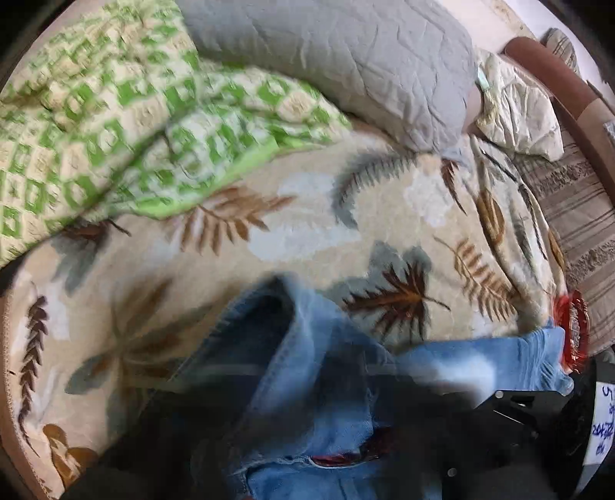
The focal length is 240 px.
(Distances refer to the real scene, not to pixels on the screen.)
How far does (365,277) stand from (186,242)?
0.595 feet

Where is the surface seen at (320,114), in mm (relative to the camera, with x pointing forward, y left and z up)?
(287, -20, 213)

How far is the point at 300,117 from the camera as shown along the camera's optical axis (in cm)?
28.1

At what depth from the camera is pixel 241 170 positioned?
0.26 m

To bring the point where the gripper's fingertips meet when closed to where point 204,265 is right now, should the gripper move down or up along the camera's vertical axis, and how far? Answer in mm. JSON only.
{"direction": "up", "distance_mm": 33}

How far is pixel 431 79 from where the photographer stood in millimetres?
241

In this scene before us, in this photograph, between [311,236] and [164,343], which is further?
[311,236]

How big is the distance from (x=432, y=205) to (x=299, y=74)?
267mm

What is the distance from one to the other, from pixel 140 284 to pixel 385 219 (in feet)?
0.91

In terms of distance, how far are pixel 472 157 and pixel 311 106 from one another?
40.6 centimetres

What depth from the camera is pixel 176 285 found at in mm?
189

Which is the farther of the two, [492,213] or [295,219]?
[492,213]

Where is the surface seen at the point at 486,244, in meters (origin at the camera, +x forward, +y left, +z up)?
(0.303, -0.294, 0.032)

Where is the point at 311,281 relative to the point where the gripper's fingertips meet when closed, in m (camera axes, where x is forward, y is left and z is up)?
(0.091, -0.005, 0.018)

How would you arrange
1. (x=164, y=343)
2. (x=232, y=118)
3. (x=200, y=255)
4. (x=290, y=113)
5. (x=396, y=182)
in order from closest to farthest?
1. (x=164, y=343)
2. (x=200, y=255)
3. (x=232, y=118)
4. (x=290, y=113)
5. (x=396, y=182)

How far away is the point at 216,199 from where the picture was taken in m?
0.23

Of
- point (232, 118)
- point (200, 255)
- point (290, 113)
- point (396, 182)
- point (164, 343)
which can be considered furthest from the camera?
point (396, 182)

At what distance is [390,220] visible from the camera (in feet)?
0.90

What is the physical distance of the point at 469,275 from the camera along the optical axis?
267 mm

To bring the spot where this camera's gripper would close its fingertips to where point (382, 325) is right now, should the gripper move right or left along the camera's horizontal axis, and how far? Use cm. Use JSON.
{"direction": "right", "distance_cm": 7.4}

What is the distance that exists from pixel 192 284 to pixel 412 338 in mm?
220

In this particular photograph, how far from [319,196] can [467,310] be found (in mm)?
235

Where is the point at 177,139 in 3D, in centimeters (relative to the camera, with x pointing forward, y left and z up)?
(20.0, 13.9, 13.4)

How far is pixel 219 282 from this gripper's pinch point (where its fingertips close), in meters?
0.11

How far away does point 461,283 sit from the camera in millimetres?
258

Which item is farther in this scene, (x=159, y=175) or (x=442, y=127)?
(x=442, y=127)

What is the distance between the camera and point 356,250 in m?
0.24
